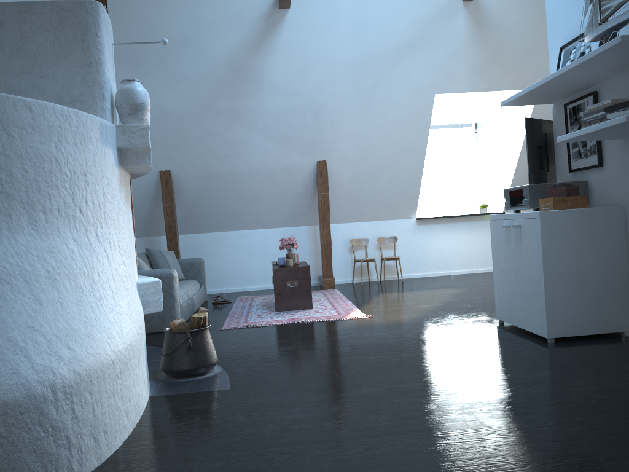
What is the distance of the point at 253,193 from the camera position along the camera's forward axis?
8.07 m

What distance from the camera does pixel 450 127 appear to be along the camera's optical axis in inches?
577

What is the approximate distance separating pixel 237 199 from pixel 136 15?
2865 millimetres

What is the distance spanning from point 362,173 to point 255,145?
5.35 ft

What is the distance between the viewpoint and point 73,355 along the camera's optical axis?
2.20 m

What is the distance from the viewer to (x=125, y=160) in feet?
10.8

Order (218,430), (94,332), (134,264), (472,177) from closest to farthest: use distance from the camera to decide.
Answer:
(94,332), (218,430), (134,264), (472,177)

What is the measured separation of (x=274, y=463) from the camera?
7.06 feet

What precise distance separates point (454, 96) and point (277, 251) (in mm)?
3473

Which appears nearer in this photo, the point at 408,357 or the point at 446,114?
the point at 408,357

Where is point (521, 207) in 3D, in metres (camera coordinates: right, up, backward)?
(1.63, 0.23, -4.30)

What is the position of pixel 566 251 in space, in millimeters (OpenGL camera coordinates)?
(1747, -105, -3783)

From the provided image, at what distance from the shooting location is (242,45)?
21.6 ft

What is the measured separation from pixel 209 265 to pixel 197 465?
21.1 feet

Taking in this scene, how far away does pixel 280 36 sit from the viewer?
6570 mm

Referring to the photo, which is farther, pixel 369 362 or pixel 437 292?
pixel 437 292

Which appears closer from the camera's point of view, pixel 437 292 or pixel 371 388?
pixel 371 388

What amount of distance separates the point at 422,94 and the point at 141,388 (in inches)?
222

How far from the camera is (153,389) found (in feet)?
11.0

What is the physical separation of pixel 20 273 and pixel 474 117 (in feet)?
26.4

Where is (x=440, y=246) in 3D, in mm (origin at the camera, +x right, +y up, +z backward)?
(2020, -173, -8760)

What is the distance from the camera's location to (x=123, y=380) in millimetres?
2561

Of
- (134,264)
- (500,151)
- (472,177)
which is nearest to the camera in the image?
(134,264)
